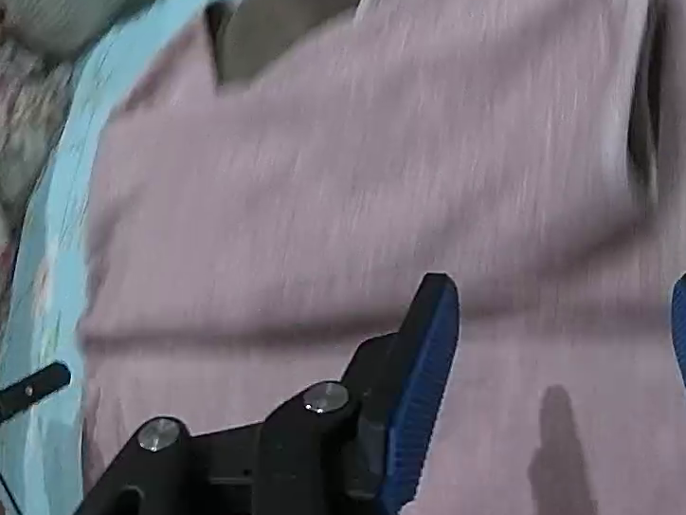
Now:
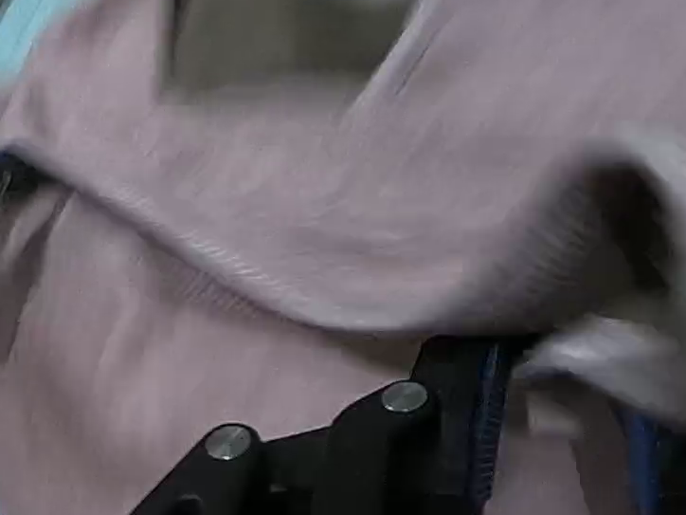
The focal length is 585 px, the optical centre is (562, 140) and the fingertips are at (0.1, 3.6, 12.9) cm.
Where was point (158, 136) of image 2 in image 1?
[227, 120]
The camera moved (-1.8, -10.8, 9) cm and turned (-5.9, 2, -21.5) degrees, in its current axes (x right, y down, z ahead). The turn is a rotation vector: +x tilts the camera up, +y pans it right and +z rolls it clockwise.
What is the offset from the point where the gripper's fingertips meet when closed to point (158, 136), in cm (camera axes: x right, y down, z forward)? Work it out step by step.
Same point in image 1: (227, 120)
Lens distortion: too large to triangulate
Estimated depth: about 17.2 cm
Right of the camera: about -14.4 cm
Down from the camera: about -0.1 cm
From the fingertips = (right, down, depth) - fingertips = (-14.4, -0.1, 17.2) - (0.1, 3.6, 12.9) = (-14.5, -3.7, 4.3) cm
If I closed now, would that point be between the fingertips? no
